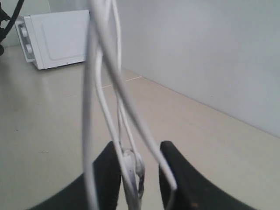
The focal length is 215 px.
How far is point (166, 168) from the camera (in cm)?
9.6
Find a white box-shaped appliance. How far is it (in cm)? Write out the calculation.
Position in the image: (57, 37)
Endpoints: (51, 12), (57, 67)
Span in the image = √((57 - 51)² + (67 - 12)²) = 55 px
Physical span ≈ 25.1 cm
Depth = focal length · physical span / span in the image = 215 · 25.1 / 55 = 98.1 cm
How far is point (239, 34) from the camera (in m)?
0.47
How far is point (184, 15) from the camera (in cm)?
58.3
